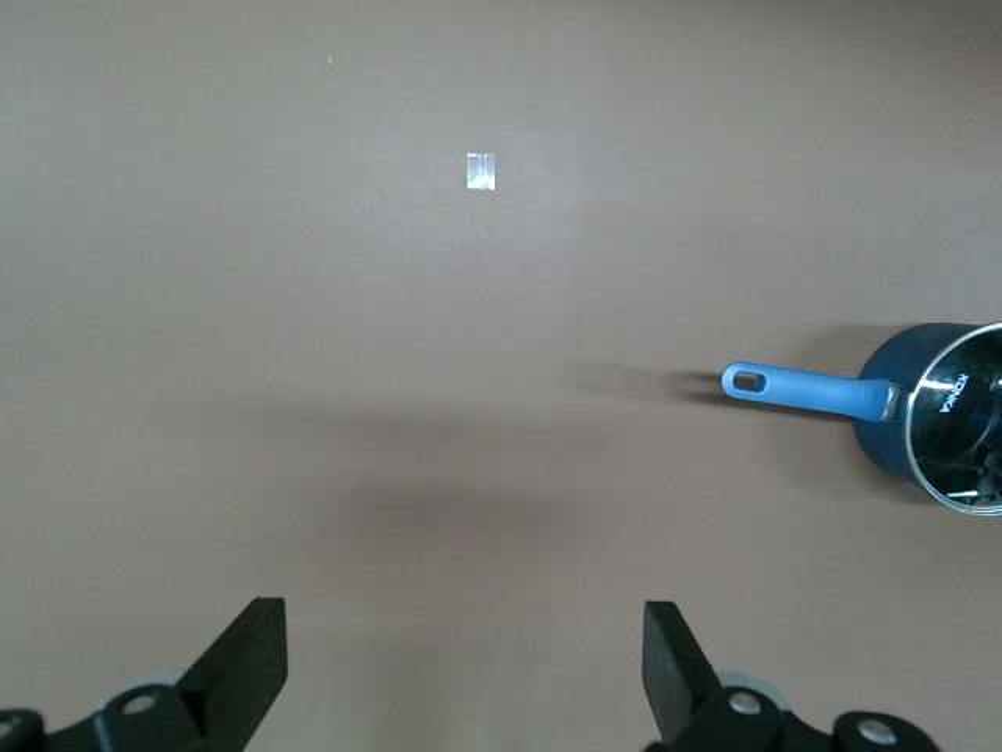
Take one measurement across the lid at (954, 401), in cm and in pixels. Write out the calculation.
True size ≈ 14.6 cm
Opposite edges: (954, 343), (954, 508)
Size in the image = 508 − 343 = 165 px
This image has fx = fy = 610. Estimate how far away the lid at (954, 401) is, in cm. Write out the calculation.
Distance from the camera = focal length × true size ÷ size in the image = 610 × 14.6 ÷ 165 = 54.0 cm
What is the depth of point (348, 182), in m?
0.536
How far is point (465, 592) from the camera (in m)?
0.602
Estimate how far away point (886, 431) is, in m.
0.538
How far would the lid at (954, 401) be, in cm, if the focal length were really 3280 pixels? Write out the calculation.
Distance from the camera = focal length × true size ÷ size in the image = 3280 × 14.6 ÷ 165 = 290.2 cm
